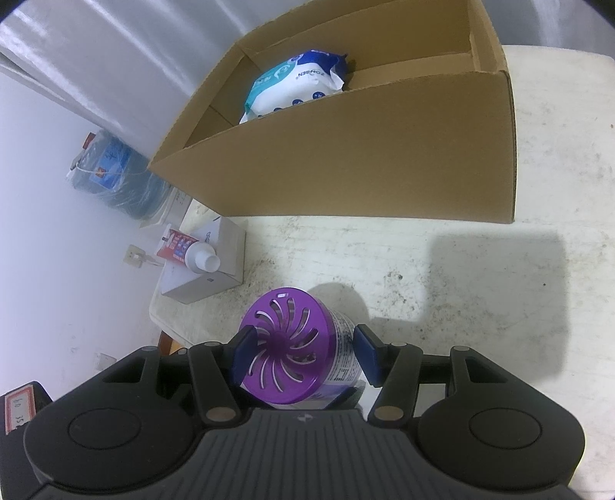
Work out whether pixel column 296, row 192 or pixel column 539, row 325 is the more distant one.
Pixel column 296, row 192

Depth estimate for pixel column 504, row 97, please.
2.9 inches

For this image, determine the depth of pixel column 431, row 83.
3.3 inches

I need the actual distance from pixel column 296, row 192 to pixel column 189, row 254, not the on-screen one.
4.0 inches

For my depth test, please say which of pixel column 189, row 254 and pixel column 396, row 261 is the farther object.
Pixel column 189, row 254

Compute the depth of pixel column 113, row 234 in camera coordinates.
39.2 inches

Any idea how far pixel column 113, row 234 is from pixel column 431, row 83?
49.4 inches

